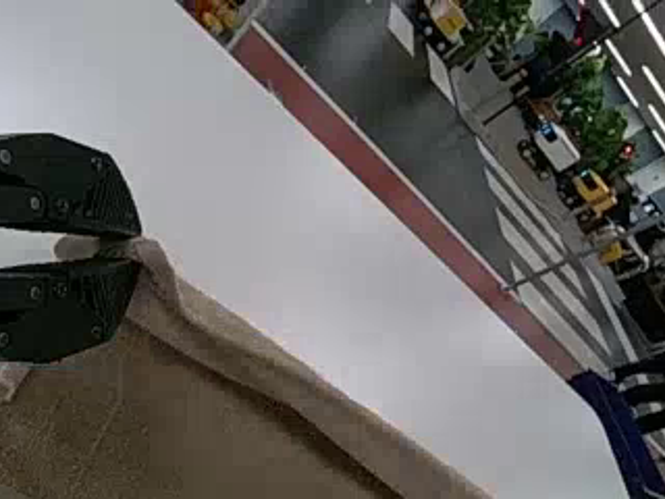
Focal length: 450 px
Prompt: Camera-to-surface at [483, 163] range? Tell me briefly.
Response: Close to 593 cm.

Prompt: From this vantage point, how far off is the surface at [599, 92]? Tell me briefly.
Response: 745 cm, roughly.

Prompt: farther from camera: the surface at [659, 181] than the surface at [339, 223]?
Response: yes

